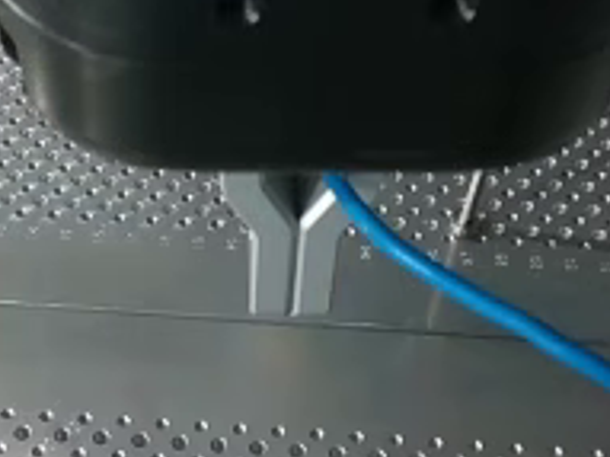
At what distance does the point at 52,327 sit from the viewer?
1.723ft

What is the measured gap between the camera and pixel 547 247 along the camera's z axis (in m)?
0.596

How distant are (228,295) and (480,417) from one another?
152 millimetres

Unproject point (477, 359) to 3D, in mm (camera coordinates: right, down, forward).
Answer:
(93, 71, 538)

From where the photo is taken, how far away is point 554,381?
0.532 meters

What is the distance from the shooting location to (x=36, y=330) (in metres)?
0.522

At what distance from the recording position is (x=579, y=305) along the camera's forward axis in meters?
0.570

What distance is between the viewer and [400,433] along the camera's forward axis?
0.503 meters

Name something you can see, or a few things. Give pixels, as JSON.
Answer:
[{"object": "blue cable", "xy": [557, 346]}]

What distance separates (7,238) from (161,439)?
0.164 metres

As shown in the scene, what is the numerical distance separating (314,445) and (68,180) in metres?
0.234

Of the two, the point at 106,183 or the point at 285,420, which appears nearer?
the point at 285,420

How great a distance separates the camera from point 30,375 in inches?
19.81

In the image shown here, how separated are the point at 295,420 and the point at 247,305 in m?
0.077

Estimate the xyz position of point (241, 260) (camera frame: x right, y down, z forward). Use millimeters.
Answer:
(-38, 19, 569)

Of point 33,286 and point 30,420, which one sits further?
point 33,286

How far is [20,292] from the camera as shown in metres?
0.538

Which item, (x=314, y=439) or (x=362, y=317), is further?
(x=362, y=317)
